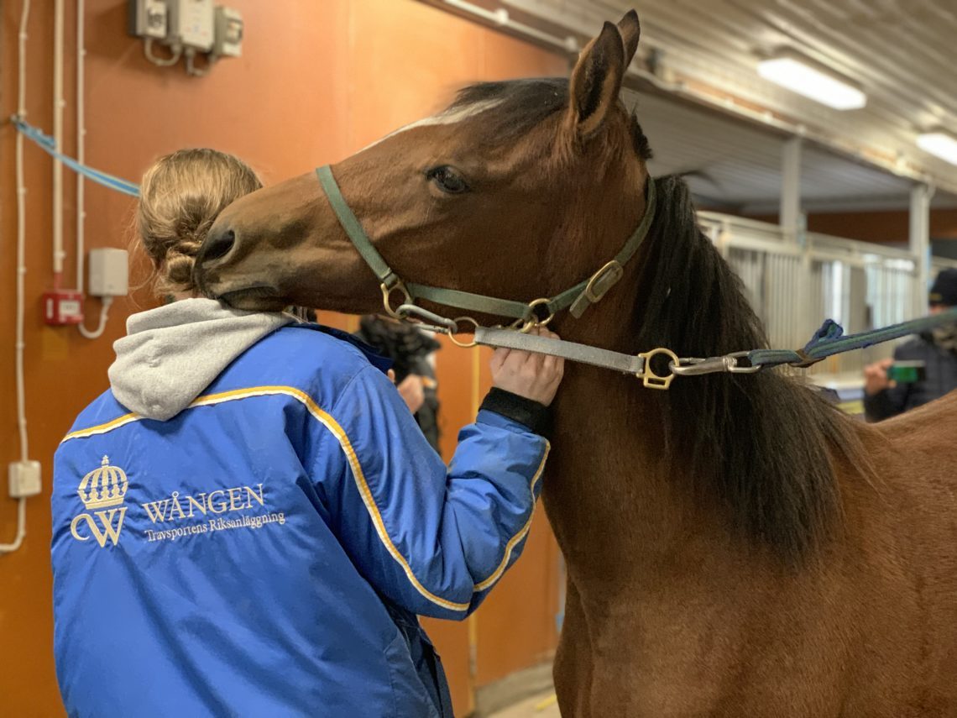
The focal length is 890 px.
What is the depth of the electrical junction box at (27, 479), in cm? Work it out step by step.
Endpoints: (25, 460), (25, 498)
Physical span: about 9.8 cm
Span in the image = 498 - 460 = 38 px
Depth = focal length * physical span / span in the image = 890 * 9.8 / 38 = 229.5 cm
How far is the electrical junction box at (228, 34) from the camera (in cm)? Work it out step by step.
Endpoints: (229, 7), (226, 57)
Physical span: about 14.8 cm
Span in the image = sqrt((229 - 226)^2 + (57 - 7)^2) = 50 px
Depth = focal length * physical span / span in the image = 890 * 14.8 / 50 = 263.4 cm
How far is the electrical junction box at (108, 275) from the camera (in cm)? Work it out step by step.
Endpoints: (107, 247), (107, 297)
Physical span: about 13.3 cm
Span in the image = 297 - 247 = 50 px
Depth = focal length * physical span / span in the image = 890 * 13.3 / 50 = 236.7 cm
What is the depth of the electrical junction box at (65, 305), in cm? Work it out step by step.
Endpoints: (43, 307), (82, 307)
Physical span: about 10.2 cm
Span in the image = 82 - 43 = 39 px
Depth = focal length * physical span / span in the image = 890 * 10.2 / 39 = 232.8 cm
